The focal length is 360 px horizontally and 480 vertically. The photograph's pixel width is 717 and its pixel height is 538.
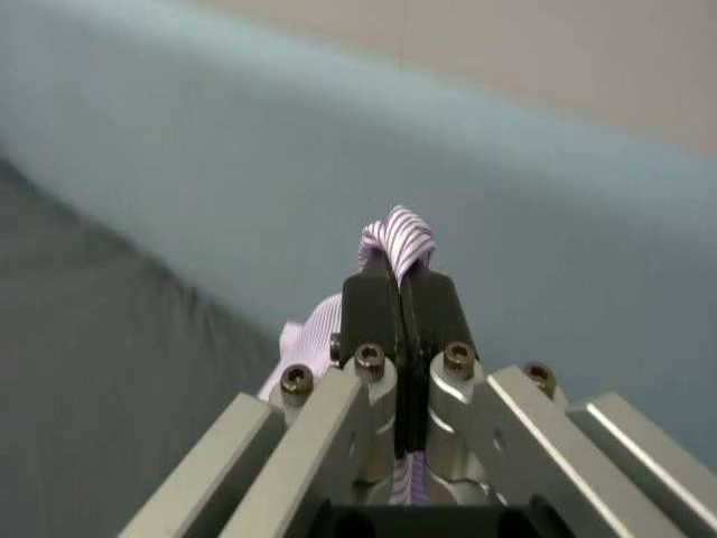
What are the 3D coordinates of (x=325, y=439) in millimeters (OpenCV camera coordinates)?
(-6, 24, 69)

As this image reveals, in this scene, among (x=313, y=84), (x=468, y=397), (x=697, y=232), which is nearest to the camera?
(x=468, y=397)

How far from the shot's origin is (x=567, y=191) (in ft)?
1.252

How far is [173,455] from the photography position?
0.482 m

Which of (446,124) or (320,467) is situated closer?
(320,467)

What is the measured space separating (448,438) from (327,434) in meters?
0.039

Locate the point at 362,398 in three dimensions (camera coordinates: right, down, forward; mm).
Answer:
(2, 22, 84)

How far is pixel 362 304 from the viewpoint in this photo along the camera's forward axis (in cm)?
11.5

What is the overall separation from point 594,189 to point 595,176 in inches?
0.42

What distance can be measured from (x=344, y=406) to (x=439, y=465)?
3.8 cm

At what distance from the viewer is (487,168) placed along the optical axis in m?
0.406

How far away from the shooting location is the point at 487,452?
8.3cm

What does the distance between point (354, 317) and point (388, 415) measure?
2.6 centimetres

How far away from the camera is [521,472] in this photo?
7.2 cm

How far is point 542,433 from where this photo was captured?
0.221ft

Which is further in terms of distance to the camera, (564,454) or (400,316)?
(400,316)

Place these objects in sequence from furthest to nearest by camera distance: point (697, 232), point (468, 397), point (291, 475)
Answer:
point (697, 232) → point (468, 397) → point (291, 475)

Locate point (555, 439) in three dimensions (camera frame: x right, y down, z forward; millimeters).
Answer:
(36, 23, 66)

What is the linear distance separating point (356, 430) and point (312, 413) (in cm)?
1.2

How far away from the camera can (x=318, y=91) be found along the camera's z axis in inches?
18.64

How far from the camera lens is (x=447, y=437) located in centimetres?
9.4

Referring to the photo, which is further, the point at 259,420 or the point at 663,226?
the point at 663,226
